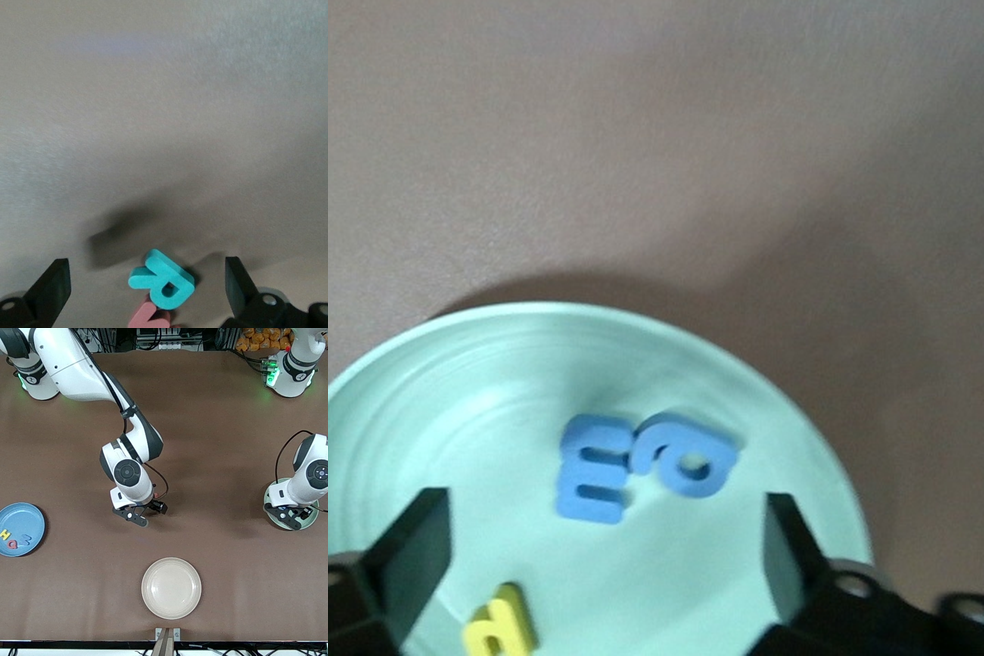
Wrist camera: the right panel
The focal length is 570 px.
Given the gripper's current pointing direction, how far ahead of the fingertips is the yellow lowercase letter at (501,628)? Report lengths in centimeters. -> 4.3 cm
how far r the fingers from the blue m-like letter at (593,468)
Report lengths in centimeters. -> 3.2 cm
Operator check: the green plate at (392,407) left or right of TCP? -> left
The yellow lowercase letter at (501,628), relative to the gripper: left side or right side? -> left
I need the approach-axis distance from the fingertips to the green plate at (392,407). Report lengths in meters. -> 0.034 m
